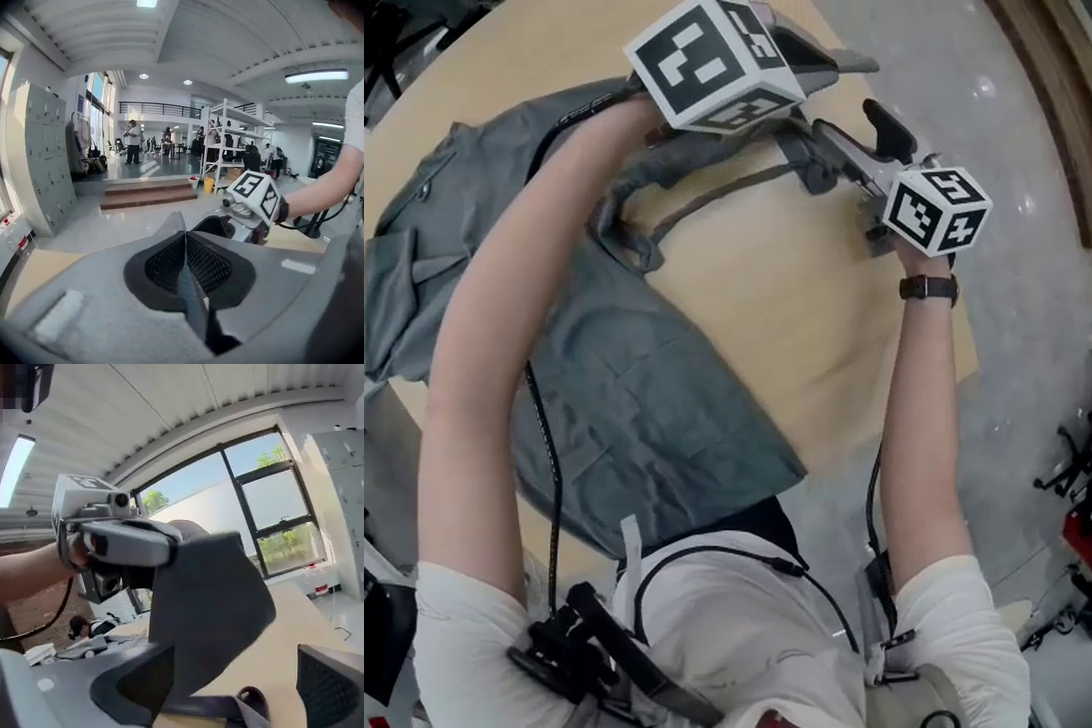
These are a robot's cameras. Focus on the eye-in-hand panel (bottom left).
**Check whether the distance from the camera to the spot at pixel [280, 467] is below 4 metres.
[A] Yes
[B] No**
A

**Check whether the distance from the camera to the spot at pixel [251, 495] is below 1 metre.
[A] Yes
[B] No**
B

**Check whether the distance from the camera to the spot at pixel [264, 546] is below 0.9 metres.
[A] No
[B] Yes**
A

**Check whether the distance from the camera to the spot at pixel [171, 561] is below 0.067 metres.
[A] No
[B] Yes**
A

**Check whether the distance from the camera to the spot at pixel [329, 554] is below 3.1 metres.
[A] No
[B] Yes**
B

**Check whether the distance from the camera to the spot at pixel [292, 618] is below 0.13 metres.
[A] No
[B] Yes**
A

